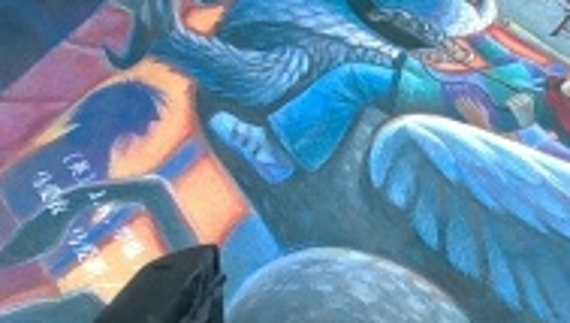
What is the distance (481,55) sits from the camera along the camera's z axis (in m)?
0.154

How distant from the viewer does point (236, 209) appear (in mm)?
124

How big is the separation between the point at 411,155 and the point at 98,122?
0.209 ft

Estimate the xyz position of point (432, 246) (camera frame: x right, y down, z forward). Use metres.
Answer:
(0.027, 0.015, 0.117)

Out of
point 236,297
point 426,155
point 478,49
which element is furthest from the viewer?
point 478,49

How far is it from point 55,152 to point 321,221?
0.176 ft

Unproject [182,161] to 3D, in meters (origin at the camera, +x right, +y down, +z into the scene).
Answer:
(-0.020, 0.000, 0.133)

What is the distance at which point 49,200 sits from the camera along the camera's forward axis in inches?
4.97

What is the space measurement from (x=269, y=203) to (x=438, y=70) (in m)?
0.054

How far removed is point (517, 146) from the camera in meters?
0.133

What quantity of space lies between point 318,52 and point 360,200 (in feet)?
0.144

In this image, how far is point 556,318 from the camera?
0.341ft

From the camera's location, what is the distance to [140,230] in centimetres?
12.2

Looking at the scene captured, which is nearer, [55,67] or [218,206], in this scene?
[218,206]

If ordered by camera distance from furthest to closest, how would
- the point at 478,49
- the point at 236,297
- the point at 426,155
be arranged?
the point at 478,49 → the point at 426,155 → the point at 236,297

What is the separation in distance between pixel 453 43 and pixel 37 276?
4.09 inches

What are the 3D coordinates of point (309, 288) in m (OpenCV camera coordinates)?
(0.004, 0.022, 0.112)

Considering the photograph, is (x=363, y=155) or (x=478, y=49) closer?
(x=363, y=155)

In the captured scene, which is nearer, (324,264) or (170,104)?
(324,264)

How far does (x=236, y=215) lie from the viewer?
0.405 feet

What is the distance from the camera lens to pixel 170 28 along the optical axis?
16.1 cm

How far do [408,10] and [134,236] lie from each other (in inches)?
3.55

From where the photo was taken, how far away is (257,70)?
151 mm
